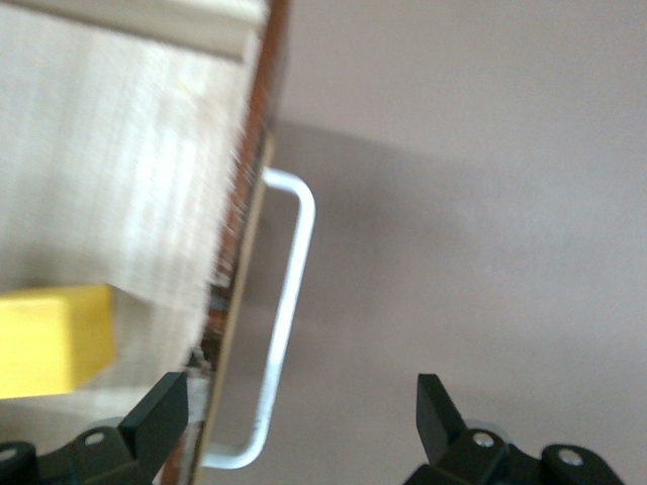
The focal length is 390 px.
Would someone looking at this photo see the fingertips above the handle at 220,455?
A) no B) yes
B) yes
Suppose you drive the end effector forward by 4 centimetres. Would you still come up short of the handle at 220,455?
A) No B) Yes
B) Yes
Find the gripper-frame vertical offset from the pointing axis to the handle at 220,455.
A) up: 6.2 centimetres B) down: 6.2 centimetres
B) down: 6.2 centimetres
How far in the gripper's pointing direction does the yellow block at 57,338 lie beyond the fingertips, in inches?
0.8 inches
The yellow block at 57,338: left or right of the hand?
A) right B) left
B) left
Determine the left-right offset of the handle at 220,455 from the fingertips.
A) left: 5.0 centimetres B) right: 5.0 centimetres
A) left: 5.0 centimetres
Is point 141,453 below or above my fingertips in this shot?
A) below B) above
A) below
